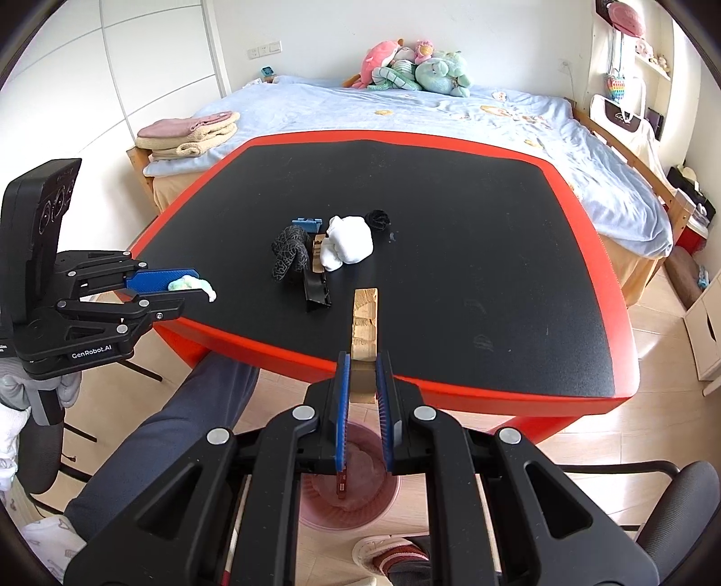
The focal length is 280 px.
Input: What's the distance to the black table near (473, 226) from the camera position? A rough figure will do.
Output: approximately 12 inches
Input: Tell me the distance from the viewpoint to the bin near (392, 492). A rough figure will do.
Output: approximately 14 inches
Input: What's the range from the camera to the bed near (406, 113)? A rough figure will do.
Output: approximately 33 inches
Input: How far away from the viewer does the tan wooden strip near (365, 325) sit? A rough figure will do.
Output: approximately 5 inches
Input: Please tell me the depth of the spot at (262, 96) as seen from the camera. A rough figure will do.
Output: approximately 39 inches
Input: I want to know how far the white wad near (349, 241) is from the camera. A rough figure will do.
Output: approximately 10 inches
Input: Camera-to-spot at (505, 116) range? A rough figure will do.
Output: approximately 34 inches
